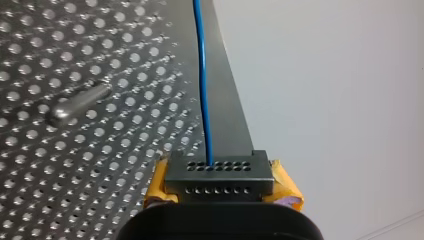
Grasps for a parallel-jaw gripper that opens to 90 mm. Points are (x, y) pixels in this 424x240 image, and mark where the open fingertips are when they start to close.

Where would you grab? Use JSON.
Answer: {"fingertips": [[52, 84], [93, 126]]}

